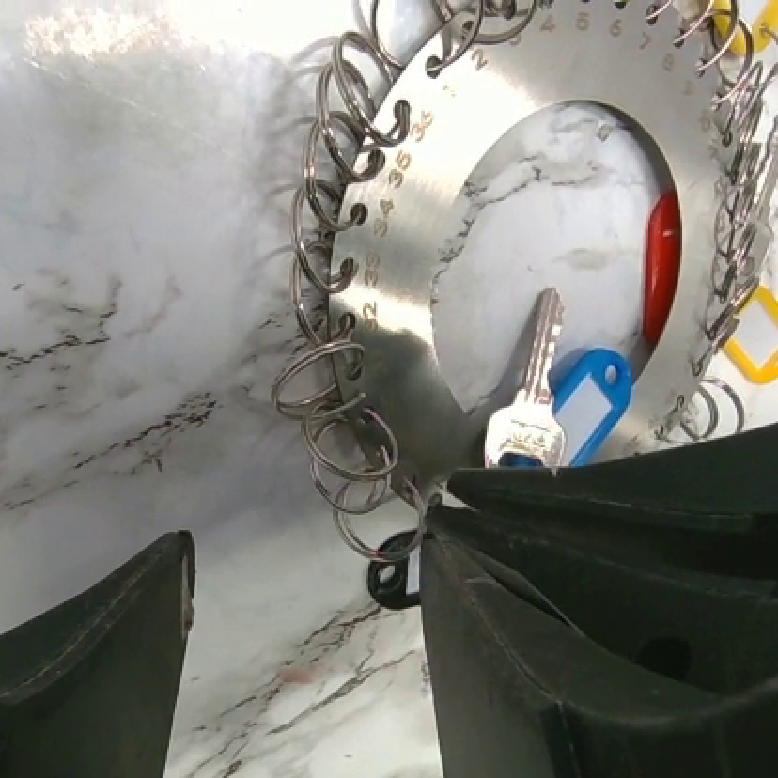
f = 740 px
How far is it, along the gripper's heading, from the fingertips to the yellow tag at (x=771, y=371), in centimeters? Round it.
around 11 cm
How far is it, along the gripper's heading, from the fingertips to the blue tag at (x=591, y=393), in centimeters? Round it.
around 7 cm
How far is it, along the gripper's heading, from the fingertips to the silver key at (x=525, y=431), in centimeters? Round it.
around 5 cm
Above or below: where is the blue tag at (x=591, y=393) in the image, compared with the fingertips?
above
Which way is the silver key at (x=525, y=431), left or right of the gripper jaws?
right
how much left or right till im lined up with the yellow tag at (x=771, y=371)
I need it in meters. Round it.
right by 0.17 m
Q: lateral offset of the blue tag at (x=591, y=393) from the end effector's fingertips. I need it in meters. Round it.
right by 0.08 m
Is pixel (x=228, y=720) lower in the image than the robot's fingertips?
yes
